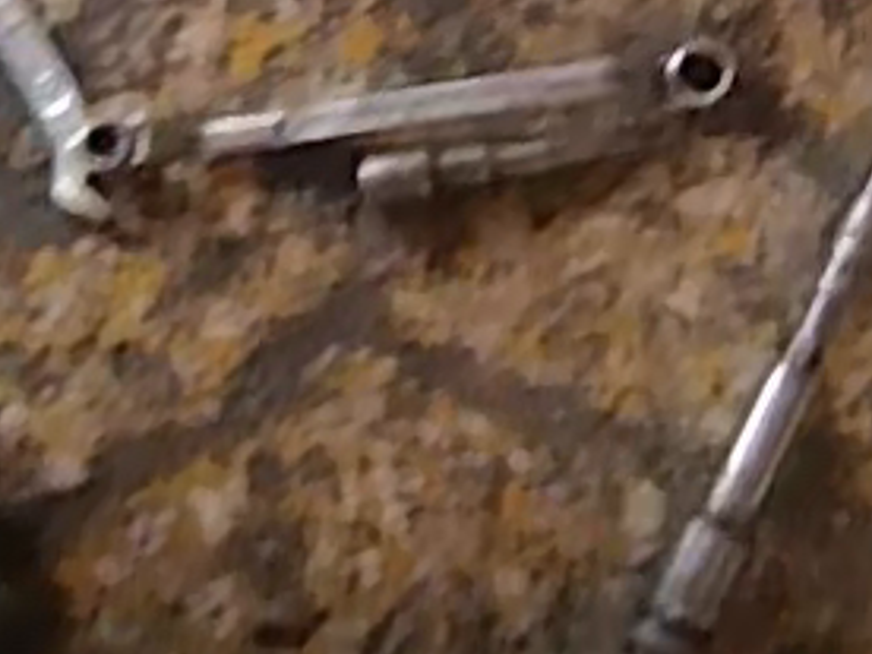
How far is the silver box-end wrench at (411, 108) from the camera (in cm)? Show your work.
Edge pixels: (94, 162), (736, 71)
Actual size parallel to the image plane ~ 16.9 cm
Size in pixels = sqrt((736 - 94)**2 + (162 - 71)**2) = 648 px
Focal length ~ 1800 px
Distance = focal length * actual size / size in pixels = 1800 * 16.9 / 648 = 46.9 cm
